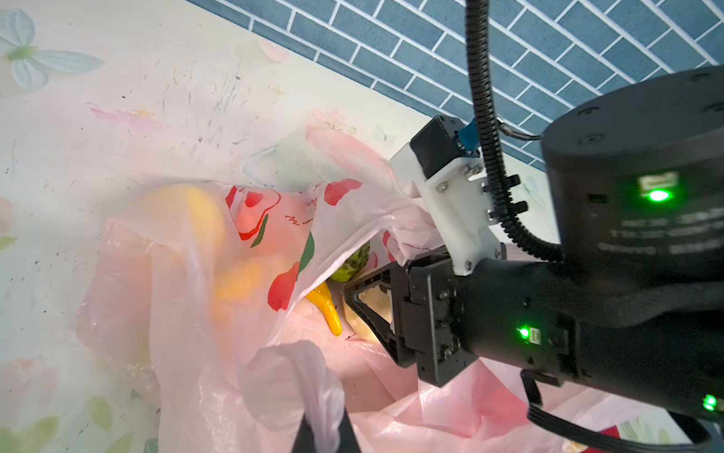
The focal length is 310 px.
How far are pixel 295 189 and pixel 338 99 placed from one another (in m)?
0.224

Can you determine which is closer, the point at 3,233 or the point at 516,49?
the point at 3,233

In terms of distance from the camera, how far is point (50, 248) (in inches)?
8.88

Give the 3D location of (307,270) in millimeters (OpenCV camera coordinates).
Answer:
(-37, 28, 201)

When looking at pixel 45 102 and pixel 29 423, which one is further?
pixel 45 102

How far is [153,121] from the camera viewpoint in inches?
13.12

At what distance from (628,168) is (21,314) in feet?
1.146

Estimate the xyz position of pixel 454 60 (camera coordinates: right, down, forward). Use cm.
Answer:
(17.0, -29.2, 62.5)

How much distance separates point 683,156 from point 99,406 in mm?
322

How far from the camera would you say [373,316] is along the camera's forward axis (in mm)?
231

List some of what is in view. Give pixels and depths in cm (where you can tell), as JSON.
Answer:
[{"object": "yellow banana", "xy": [325, 310], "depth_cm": 27.5}, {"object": "yellow fruit", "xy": [188, 215]}, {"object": "green fruit", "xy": [354, 262]}]

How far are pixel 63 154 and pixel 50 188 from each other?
0.039 m

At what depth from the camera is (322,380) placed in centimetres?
8.8

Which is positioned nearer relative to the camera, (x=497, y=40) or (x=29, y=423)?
(x=29, y=423)

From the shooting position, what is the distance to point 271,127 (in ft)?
1.393

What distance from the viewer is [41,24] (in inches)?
12.52

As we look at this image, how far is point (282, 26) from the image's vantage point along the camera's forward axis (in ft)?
1.776

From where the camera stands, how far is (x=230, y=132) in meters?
0.383
